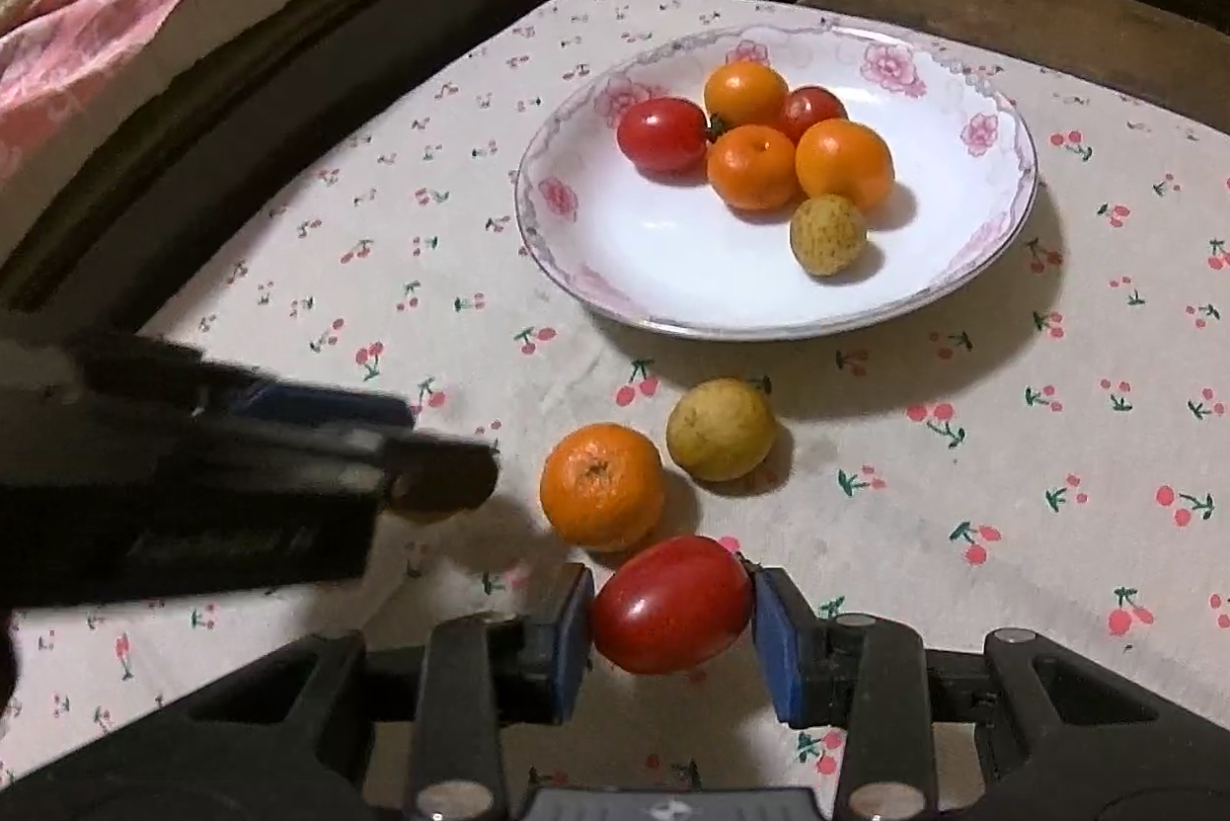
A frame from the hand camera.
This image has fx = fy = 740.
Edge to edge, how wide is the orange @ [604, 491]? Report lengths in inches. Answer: ~1.3 inches
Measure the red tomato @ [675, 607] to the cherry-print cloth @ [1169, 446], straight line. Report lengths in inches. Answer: ~6.3 inches
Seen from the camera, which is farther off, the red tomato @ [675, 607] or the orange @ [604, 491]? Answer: The orange
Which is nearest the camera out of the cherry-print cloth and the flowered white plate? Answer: The cherry-print cloth
